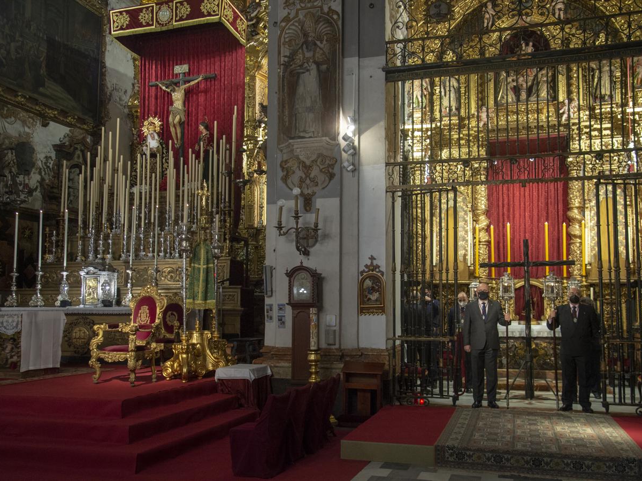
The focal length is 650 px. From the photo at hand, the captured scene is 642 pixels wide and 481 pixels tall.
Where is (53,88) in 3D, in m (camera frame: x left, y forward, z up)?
(6.93, 16.74, 3.93)

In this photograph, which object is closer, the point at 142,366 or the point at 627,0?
the point at 142,366

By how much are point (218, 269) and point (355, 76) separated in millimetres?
5052

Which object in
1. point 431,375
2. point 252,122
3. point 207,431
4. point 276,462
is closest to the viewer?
point 276,462

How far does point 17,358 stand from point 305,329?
14.8 ft

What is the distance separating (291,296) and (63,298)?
5.67m

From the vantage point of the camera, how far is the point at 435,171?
10553 mm

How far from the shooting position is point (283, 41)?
10.7 m

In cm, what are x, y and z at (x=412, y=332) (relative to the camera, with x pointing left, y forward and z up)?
(-140, 986, -140)

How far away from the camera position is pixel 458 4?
1530 centimetres

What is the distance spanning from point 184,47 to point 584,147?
11.5 metres

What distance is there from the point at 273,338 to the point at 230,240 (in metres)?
4.32

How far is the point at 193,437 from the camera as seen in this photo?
759cm

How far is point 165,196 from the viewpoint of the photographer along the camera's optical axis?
687 inches

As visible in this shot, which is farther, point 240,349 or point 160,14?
point 160,14

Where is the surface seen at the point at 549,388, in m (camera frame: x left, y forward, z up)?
(-3.97, 11.20, -2.58)

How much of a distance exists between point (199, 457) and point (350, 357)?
3172 millimetres

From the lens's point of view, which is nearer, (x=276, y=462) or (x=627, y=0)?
(x=276, y=462)

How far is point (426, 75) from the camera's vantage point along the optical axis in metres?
9.96

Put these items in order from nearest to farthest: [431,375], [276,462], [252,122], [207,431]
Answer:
[276,462] < [207,431] < [431,375] < [252,122]

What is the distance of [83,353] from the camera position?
1266 centimetres

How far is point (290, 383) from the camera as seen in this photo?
9776mm

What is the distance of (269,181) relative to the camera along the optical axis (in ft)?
34.6
